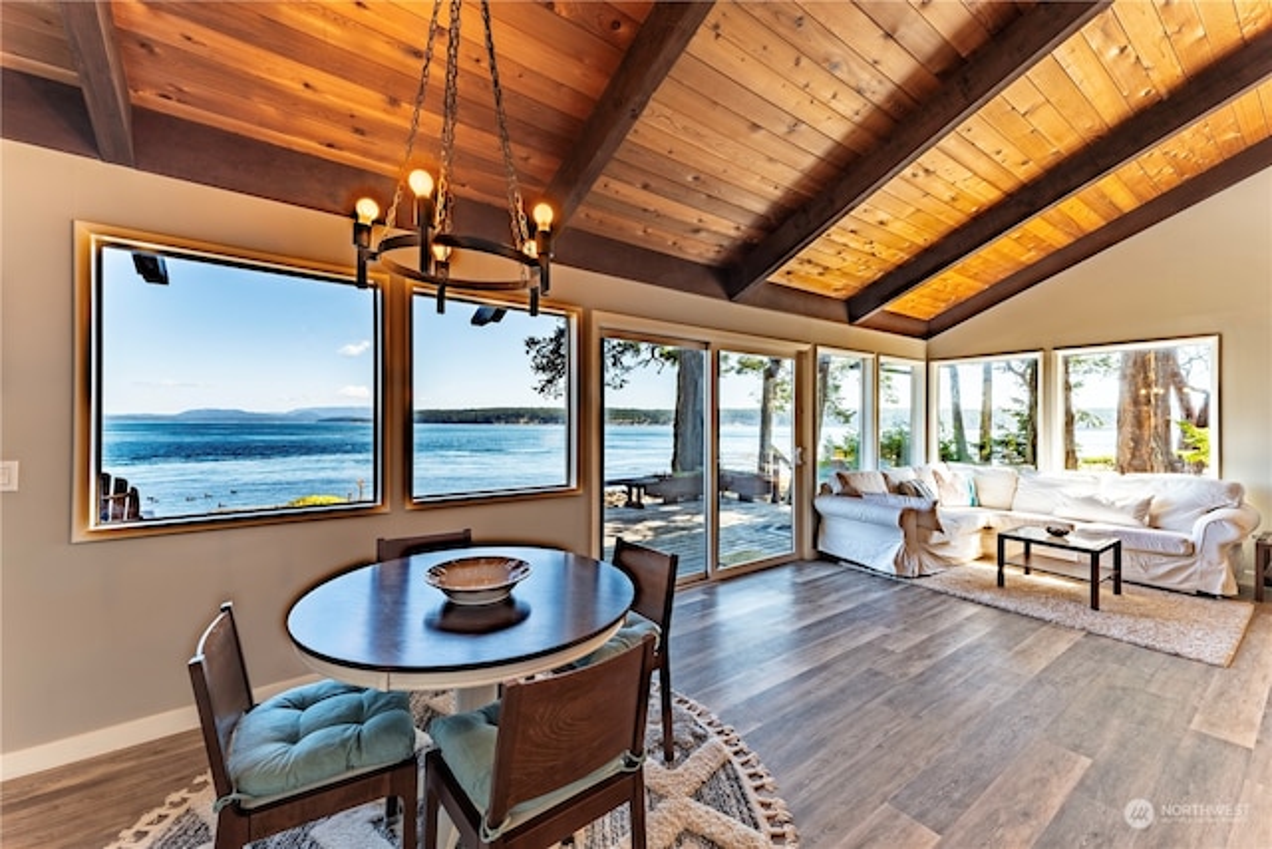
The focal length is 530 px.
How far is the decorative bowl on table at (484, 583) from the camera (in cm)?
181.7
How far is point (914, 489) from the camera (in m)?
5.32
